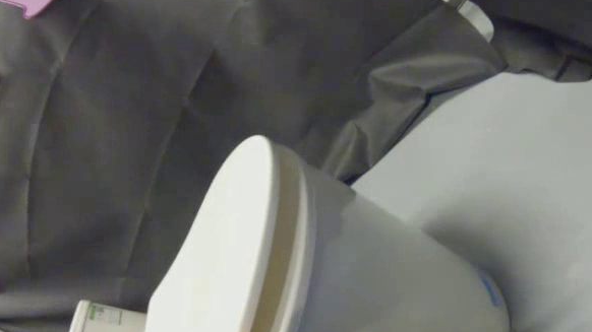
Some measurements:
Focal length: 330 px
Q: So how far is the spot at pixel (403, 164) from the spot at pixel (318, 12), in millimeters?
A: It's about 497 mm.
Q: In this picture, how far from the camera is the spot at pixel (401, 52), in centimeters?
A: Its depth is about 79.6 cm.
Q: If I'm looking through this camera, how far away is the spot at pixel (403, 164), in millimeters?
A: That's 788 mm.
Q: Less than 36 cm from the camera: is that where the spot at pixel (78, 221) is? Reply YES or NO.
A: NO
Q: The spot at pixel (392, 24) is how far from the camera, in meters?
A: Maybe 0.759 m.
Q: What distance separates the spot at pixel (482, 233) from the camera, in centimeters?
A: Around 47.0 cm.
